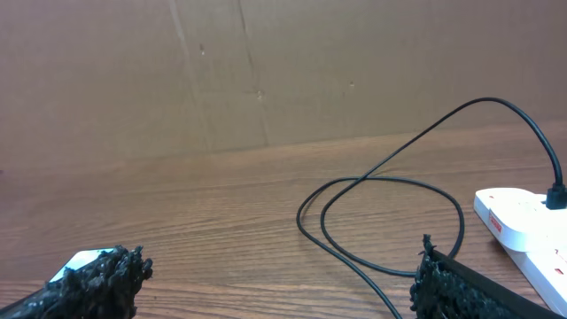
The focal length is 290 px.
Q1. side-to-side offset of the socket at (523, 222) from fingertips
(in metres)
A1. 0.219 to the right

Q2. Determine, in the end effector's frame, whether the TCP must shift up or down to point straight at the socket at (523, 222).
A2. down

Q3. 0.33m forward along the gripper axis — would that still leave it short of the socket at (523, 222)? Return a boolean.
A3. False

